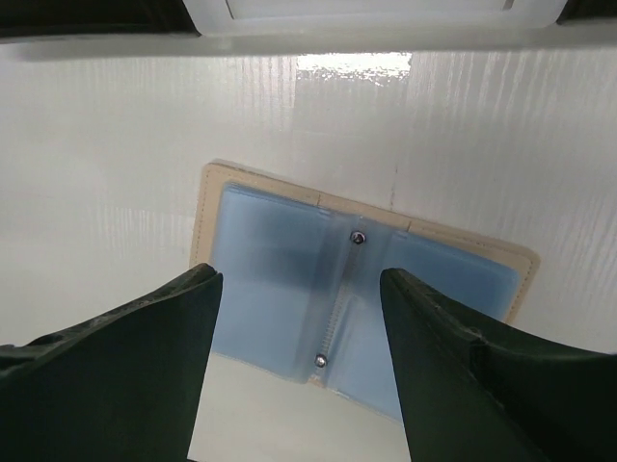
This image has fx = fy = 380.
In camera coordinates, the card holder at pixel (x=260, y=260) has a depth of 188 mm.
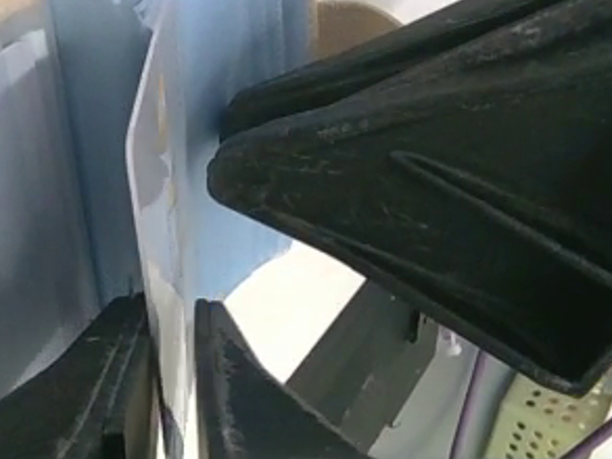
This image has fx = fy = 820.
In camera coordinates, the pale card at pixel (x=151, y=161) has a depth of 135 mm.
